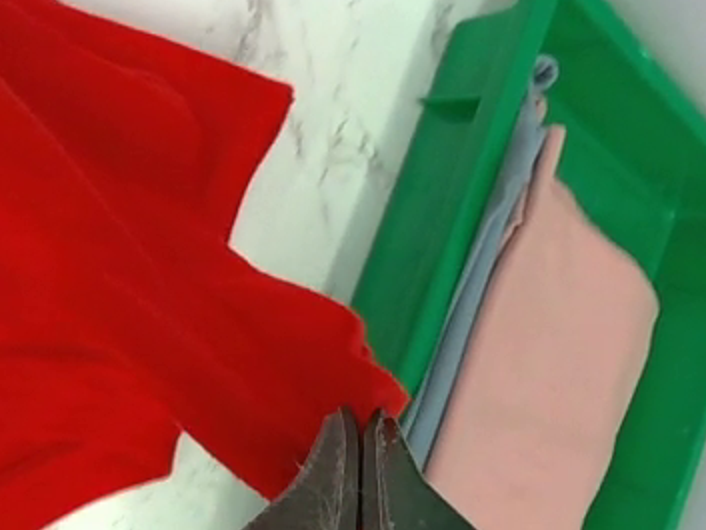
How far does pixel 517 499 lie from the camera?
38.3 centimetres

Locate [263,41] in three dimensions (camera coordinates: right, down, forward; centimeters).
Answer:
(-3.4, -8.4, 30.3)

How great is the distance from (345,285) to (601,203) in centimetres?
18.1

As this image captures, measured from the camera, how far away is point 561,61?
1.192 ft

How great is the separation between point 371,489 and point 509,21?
26.9 cm

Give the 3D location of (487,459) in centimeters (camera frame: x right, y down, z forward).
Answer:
(6.4, 9.2, 36.4)

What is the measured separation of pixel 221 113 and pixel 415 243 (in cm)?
9.6

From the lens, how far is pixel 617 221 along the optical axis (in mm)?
453

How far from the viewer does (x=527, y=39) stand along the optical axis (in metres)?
0.304

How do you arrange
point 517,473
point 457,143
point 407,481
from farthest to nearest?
point 517,473 > point 457,143 > point 407,481

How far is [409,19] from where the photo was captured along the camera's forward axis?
1.131 feet

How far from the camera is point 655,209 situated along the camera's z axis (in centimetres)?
47.6

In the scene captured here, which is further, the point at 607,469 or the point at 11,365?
the point at 607,469

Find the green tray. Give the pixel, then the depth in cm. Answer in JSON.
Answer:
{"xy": [667, 163], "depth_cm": 42.9}

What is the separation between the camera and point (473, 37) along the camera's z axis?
0.344m

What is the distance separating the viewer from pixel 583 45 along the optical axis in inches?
13.58

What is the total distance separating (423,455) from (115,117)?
15.4 cm

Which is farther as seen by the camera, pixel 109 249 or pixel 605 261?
pixel 605 261
